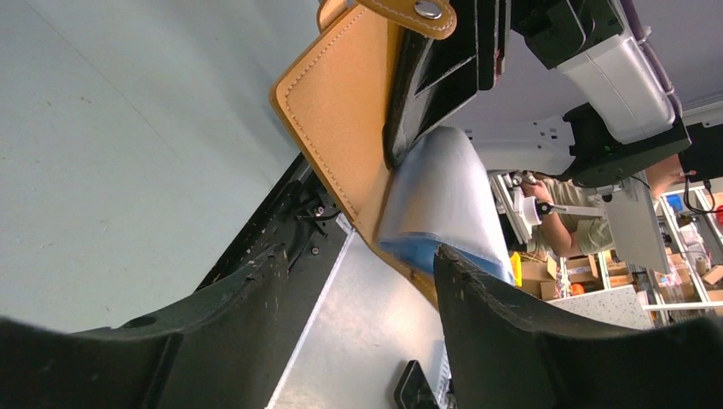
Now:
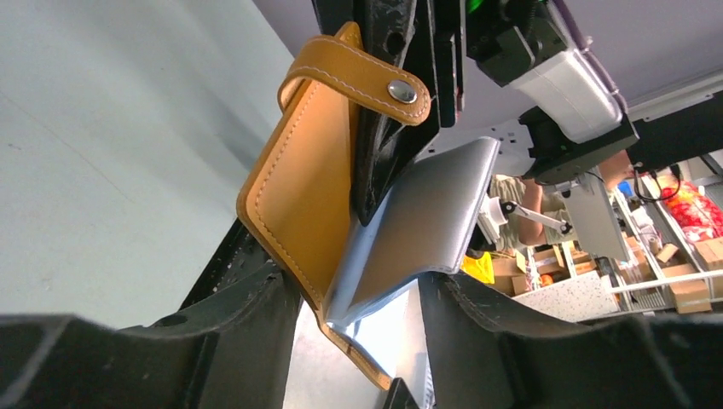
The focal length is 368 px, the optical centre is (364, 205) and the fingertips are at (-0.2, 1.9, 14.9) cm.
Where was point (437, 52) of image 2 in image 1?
[480, 9]
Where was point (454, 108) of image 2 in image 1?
[494, 70]
